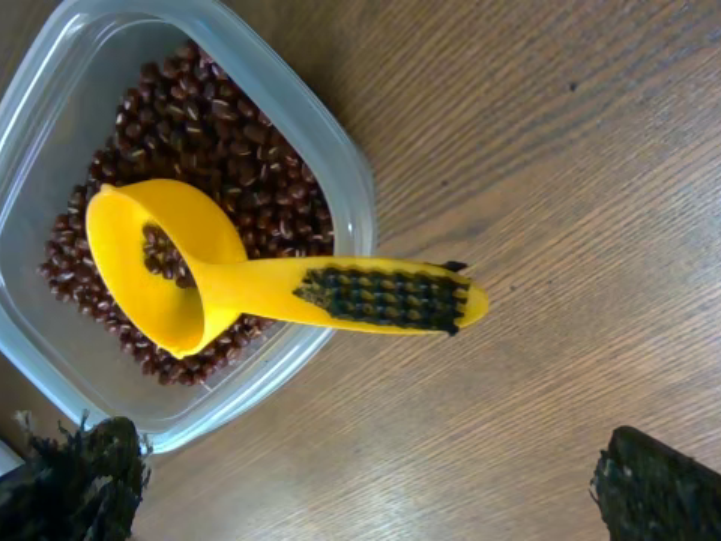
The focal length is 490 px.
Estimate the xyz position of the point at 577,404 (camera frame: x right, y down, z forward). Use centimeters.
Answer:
(9.6, 5.9, 21.1)

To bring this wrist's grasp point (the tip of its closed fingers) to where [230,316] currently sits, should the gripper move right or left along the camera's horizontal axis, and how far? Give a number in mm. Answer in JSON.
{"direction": "left", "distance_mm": 47}

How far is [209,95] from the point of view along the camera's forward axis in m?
0.16

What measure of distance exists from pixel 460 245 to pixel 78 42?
0.480 ft

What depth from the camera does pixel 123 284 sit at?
19.7cm

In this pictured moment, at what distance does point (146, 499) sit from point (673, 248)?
0.35 meters

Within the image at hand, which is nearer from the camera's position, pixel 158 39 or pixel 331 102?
pixel 158 39

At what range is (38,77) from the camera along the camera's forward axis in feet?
0.47

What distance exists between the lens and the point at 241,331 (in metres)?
0.20

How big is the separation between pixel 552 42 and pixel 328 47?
8.2 cm

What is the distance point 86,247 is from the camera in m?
0.20

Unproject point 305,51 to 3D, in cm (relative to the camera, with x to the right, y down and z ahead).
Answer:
(-2.1, -8.6, 19.2)

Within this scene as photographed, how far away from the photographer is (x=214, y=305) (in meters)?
0.16

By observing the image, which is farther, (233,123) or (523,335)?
(523,335)

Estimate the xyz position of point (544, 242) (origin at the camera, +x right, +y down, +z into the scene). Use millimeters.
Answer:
(73, -11, 190)

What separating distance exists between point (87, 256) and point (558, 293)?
0.635ft

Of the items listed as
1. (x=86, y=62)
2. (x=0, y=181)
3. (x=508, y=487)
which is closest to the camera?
(x=86, y=62)

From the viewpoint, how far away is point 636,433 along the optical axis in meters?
0.09

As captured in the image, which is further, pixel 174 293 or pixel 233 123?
pixel 174 293

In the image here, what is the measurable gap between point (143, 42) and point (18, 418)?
1.031 ft

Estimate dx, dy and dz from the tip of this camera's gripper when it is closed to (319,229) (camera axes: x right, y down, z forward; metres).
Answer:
(-0.018, -0.050, 0.082)

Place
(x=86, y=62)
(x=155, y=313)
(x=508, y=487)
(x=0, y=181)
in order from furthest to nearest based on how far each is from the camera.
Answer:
1. (x=508, y=487)
2. (x=155, y=313)
3. (x=0, y=181)
4. (x=86, y=62)

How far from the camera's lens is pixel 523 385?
0.21m

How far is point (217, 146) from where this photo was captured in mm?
172

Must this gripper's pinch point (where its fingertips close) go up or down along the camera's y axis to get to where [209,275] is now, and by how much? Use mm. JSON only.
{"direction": "up", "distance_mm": 33}

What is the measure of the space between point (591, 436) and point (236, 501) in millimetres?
214

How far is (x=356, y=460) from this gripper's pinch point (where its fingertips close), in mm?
180
